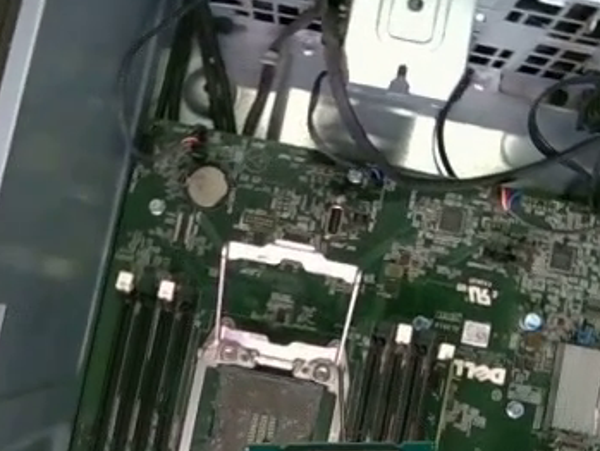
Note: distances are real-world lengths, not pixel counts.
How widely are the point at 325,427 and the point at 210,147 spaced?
0.496 feet

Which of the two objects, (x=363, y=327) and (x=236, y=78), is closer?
(x=363, y=327)

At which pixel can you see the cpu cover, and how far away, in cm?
(291, 300), 33.9 cm

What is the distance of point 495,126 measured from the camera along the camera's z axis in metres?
0.36

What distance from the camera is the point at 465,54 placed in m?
0.27

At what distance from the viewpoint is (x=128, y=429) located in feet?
1.07

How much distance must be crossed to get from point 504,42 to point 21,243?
9.20 inches

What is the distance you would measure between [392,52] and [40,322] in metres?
0.17

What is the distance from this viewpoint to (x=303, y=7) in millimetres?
339

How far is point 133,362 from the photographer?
0.33 m

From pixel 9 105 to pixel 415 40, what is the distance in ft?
0.50

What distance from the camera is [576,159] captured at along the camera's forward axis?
1.128ft

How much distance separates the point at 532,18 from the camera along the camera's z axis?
0.997ft

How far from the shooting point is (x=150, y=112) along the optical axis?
367mm

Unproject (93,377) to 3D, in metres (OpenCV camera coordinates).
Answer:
(-0.102, 0.075, 0.333)

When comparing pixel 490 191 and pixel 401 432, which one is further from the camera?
pixel 490 191

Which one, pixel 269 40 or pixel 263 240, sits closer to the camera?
pixel 263 240

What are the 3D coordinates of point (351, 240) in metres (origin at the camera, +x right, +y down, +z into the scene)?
(0.026, 0.008, 0.343)
